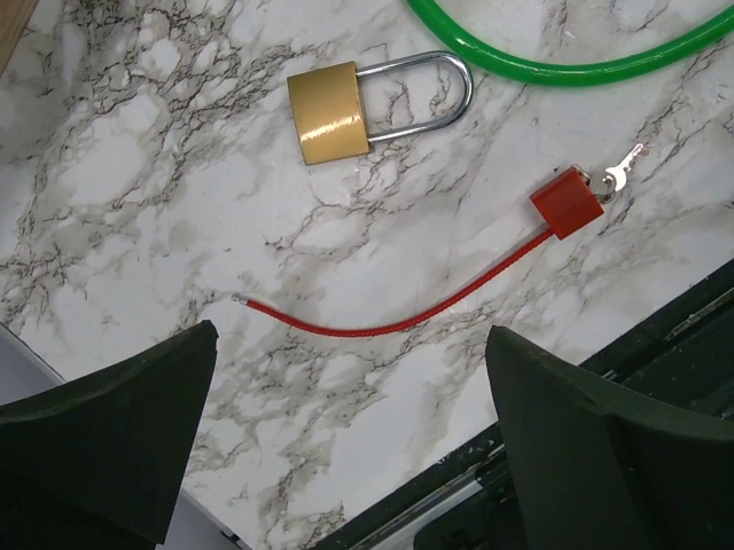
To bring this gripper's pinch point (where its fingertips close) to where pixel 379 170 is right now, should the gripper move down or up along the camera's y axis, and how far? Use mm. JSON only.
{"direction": "up", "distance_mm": 94}

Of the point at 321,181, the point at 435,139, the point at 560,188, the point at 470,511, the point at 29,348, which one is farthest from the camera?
the point at 29,348

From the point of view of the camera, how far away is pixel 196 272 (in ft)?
1.16

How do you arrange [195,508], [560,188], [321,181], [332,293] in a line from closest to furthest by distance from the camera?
[560,188] < [321,181] < [332,293] < [195,508]

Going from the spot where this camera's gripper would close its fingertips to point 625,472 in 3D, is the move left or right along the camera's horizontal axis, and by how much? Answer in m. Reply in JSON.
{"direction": "right", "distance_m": 0.046}

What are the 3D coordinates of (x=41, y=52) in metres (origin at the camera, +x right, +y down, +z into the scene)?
(-0.239, -0.167, 0.324)

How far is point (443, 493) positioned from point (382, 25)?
359mm

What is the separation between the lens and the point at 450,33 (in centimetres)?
26.4

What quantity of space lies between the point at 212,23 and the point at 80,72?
11.1cm

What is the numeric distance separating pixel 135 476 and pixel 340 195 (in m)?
0.24

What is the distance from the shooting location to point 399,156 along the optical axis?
300 mm

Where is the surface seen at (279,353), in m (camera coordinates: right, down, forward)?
(-0.073, 0.059, 0.363)

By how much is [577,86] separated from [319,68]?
0.530ft

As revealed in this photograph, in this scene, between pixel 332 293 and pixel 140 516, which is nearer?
pixel 140 516

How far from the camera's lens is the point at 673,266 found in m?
0.29

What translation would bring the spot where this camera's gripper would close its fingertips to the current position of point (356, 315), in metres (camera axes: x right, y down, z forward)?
(-0.004, 0.008, 0.192)

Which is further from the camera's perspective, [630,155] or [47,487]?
[630,155]

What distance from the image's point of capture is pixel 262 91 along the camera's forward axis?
304mm

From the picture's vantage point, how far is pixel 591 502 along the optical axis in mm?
80

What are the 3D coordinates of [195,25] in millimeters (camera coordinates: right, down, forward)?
(-117, -171, 299)

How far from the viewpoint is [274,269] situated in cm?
34.2

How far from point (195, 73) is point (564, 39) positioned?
24.0 centimetres

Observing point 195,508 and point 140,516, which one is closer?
point 140,516

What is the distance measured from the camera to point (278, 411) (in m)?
0.38

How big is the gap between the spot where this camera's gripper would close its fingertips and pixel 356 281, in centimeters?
18.4

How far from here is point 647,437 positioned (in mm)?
64

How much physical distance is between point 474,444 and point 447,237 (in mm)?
169
